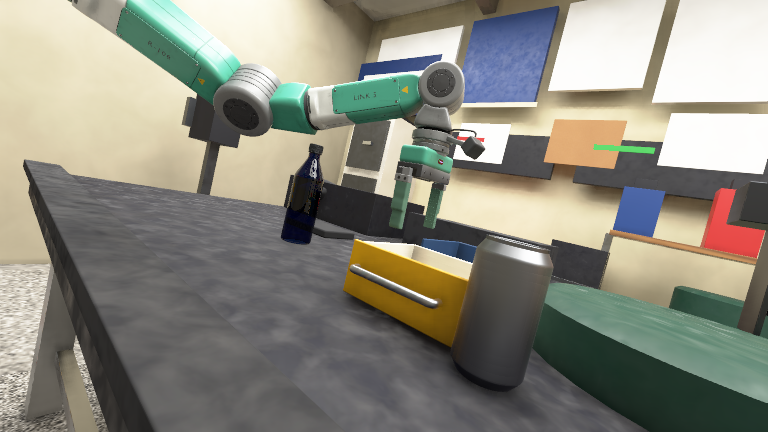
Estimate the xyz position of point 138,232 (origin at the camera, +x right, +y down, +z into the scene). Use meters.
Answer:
(-0.448, 0.030, 0.566)

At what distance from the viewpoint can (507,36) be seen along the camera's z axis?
2.624 meters

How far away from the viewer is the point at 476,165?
2.671m

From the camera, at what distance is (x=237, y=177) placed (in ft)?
9.650

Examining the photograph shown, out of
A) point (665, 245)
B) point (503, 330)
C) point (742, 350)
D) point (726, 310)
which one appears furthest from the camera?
point (665, 245)

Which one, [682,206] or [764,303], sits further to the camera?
[682,206]

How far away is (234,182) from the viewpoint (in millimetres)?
2930

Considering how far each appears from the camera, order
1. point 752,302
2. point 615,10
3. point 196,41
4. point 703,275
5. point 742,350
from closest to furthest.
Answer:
point 742,350 → point 196,41 → point 752,302 → point 703,275 → point 615,10

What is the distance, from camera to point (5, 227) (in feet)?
6.287

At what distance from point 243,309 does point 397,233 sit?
112.3cm

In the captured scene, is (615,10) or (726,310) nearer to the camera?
(726,310)

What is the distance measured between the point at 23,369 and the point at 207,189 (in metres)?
1.178

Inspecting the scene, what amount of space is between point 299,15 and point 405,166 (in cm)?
332.2

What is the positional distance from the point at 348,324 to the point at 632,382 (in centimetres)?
31.0

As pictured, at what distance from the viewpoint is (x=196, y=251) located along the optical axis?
53.5cm

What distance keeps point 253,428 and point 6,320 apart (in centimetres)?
212.7

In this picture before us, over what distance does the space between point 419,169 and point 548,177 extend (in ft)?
7.206

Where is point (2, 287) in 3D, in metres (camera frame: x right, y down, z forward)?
(-2.076, 0.389, 1.688)

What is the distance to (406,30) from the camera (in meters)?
3.487

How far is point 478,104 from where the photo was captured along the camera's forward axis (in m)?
2.708

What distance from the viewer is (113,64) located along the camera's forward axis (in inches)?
83.83

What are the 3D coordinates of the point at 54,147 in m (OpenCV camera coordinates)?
(-2.127, -0.442, 2.002)
